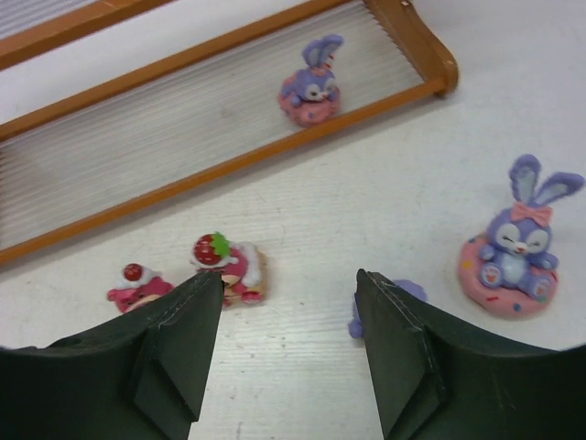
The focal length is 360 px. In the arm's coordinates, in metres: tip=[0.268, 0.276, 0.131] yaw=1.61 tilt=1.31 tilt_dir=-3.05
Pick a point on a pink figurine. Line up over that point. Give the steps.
Pink figurine: pixel (141, 284)
Spot straight below the gripper: (322, 319)
Error right in the picture: about -0.118 m
Error up in the picture: about 0.019 m
Picture right, in the arm's axes = (cos(yaw), sin(yaw)) = (cos(1.61), sin(1.61)) = (-0.039, 0.999)
Picture up, in the arm's axes = (-sin(yaw), cos(yaw)) = (-0.999, -0.039)
Move = error right * picture right + error up * picture up = -0.118 * (-0.039, 0.999) + 0.019 * (-0.999, -0.039) = (-0.014, -0.119) m
Goal = tip + move = (0.268, 0.276) + (-0.014, -0.119) = (0.254, 0.157) m
Distance to move = sqrt((-0.014)^2 + (-0.119)^2) = 0.120 m
Lined up before moving (within 0.02 m)? 0.120 >= 0.02, so no
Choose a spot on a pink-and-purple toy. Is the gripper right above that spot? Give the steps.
Pink-and-purple toy: pixel (308, 98)
Spot straight below the gripper: (322, 319)
Error right in the picture: about -0.001 m
Error up in the picture: about 0.183 m
Picture right, in the arm's axes = (cos(yaw), sin(yaw)) = (cos(1.61), sin(1.61)) = (-0.039, 0.999)
Picture up, in the arm's axes = (-sin(yaw), cos(yaw)) = (-0.999, -0.039)
Move = error right * picture right + error up * picture up = -0.001 * (-0.039, 0.999) + 0.183 * (-0.999, -0.039) = (-0.183, -0.008) m
Goal = tip + move = (0.268, 0.276) + (-0.183, -0.008) = (0.085, 0.268) m
Distance to move = sqrt((-0.183)^2 + (-0.008)^2) = 0.183 m
Lined up (within 0.02 m)? 0.183 >= 0.02, so no
